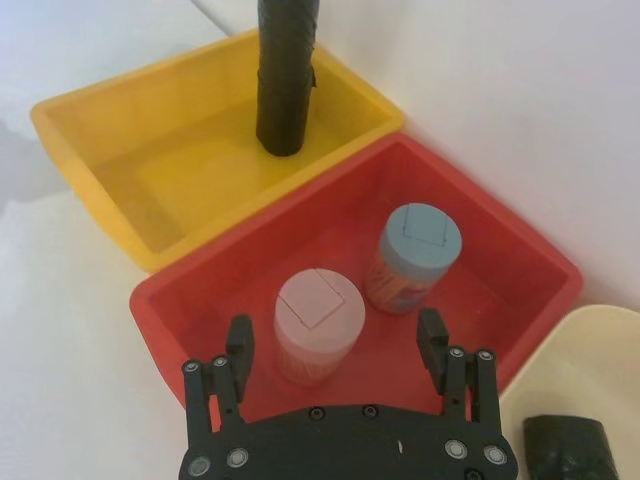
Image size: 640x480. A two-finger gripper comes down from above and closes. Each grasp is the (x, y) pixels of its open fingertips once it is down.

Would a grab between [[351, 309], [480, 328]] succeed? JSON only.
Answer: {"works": false, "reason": "misses"}

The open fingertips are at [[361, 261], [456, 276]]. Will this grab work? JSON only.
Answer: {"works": true}

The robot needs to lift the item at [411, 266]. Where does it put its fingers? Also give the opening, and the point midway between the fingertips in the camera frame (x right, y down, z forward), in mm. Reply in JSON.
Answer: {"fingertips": [[366, 232], [455, 284]], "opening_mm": 70, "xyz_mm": [61, 12, 273]}

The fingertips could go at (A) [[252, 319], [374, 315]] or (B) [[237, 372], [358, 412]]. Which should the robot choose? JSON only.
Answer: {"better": "A", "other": "slips"}

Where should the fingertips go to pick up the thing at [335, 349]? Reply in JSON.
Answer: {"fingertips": [[259, 312], [372, 344]]}

